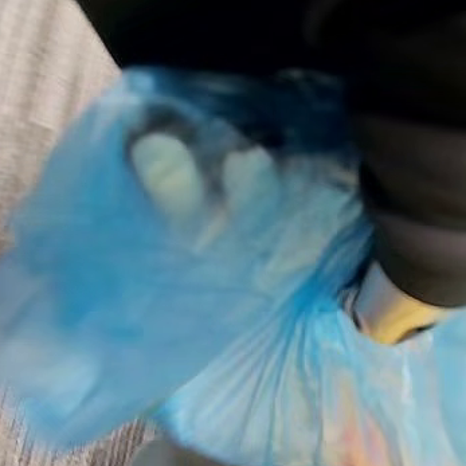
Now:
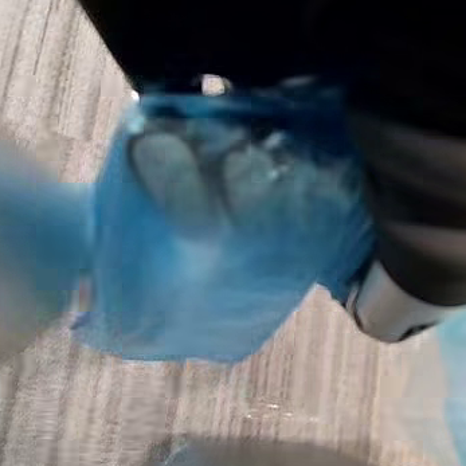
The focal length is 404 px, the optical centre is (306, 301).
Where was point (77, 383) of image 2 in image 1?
hidden
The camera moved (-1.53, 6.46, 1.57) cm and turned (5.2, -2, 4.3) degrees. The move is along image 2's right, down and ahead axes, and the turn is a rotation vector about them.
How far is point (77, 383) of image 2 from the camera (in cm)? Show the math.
Match in image 1: hidden, so can't triangulate
Estimated depth ≈ 49.4 cm
